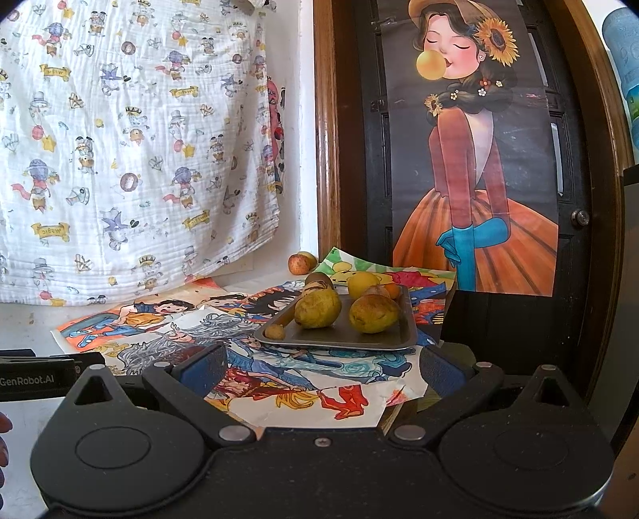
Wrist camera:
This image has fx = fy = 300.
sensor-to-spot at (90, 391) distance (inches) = 2.5
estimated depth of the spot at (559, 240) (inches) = 29.3
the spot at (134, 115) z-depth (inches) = 16.3
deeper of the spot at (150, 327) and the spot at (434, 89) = spot at (434, 89)
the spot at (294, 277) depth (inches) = 31.4
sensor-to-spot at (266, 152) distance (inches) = 29.1
